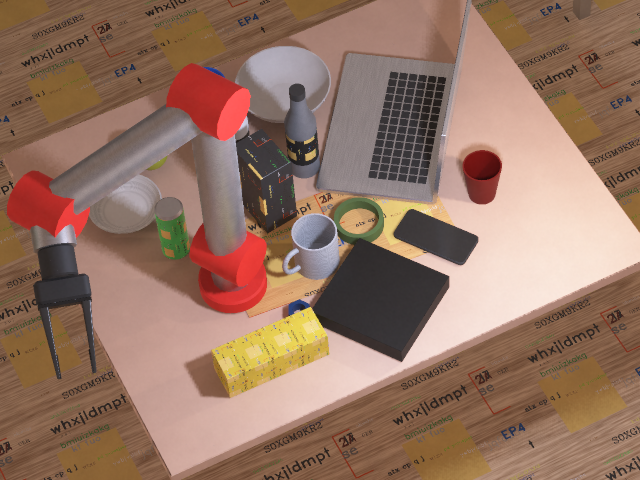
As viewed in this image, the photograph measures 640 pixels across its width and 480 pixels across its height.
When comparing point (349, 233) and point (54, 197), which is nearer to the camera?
point (54, 197)

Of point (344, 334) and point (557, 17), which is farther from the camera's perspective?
point (557, 17)

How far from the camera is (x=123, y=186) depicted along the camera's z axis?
4.229 meters

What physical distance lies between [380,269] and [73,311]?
4.253ft

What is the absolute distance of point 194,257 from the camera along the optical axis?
398.7cm

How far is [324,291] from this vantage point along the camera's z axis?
402.9 cm

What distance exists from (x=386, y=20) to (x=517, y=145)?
411 millimetres

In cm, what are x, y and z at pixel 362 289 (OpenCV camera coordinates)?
(7.7, 9.0, 402.7)

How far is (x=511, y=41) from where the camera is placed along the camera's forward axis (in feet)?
18.196

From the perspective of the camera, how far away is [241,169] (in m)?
4.086

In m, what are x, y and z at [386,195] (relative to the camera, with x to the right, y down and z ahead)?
(0.126, -0.084, 4.177)

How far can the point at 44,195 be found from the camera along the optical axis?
3.702 m

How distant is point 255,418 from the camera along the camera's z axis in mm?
3925

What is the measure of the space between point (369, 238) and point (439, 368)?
3.103 ft

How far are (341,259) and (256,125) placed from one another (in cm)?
36.6

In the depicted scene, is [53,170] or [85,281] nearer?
[85,281]

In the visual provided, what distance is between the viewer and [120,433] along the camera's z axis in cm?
494.7

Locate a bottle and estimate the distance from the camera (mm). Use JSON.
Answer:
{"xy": [301, 135], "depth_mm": 4120}

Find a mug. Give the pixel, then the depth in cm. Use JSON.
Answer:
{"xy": [313, 247], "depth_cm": 412.6}
